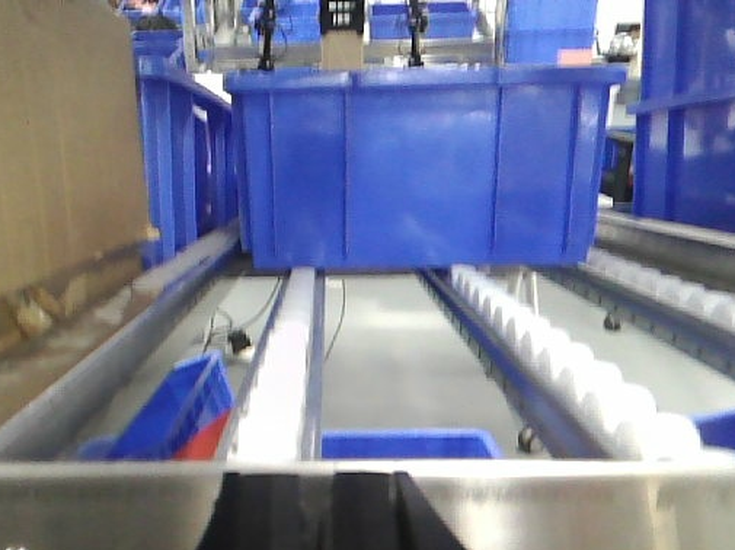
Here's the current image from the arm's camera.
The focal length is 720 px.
Is the carton at (3, 175) closer to the image's left edge than to its right edge?
=> yes
If you pull the carton at (3, 175) toward the centre of the photo, on which side of it are you, left or right?
=> right
